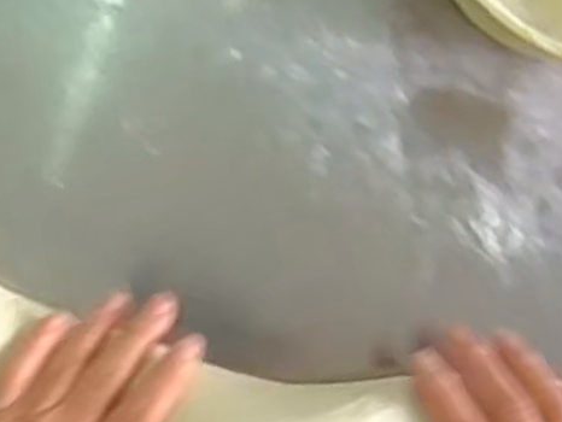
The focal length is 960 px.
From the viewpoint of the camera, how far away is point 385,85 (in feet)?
1.969

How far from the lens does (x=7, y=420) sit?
0.488m

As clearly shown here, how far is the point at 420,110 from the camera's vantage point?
601 mm

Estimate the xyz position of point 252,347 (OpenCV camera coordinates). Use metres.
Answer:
(-0.018, 0.080, 0.585)

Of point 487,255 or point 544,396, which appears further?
point 487,255

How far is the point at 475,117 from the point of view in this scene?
23.83 inches

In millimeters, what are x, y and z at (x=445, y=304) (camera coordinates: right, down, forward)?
(95, 53, 591)

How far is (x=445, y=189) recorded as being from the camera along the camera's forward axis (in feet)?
1.960

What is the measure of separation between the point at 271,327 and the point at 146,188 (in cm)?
11.1

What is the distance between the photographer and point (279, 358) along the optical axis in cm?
58.5

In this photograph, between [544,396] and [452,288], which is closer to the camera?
[544,396]

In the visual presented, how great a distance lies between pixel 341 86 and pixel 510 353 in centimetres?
18.1

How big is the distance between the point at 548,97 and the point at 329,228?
0.518 feet

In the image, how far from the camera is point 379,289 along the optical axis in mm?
592

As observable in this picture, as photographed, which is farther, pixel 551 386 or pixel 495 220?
pixel 495 220

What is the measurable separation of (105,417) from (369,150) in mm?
223

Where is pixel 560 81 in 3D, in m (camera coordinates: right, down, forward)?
(0.171, -0.081, 0.613)

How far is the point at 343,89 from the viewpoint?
59.7cm

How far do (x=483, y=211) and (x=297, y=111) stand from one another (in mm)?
125

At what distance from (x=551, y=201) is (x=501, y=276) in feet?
0.180

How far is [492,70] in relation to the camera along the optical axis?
0.612 meters
